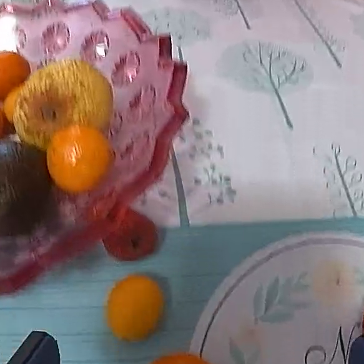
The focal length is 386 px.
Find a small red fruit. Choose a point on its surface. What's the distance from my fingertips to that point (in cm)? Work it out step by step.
Where the fingertips would meet: at (198, 333), depth ≈ 13.1 cm
Small red fruit: at (130, 239), depth ≈ 22.4 cm
Forward = object depth - fingertip depth = 22.4 - 13.1 = 9.3 cm
Right of the fingertips ≈ -4.0 cm
Down from the fingertips ≈ -3.1 cm
Distance = sqrt(forward^2 + right^2 + down^2) = sqrt(9.3^2 + (-4.0)^2 + (-3.1)^2) = 10.6 cm
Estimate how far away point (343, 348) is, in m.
0.226
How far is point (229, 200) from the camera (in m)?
0.271
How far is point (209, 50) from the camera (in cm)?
35.5
